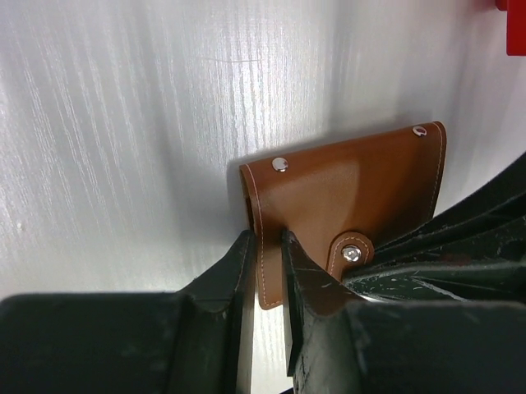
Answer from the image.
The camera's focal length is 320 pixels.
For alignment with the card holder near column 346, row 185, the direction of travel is right.
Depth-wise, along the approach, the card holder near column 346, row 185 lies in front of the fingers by 1.7 centimetres.
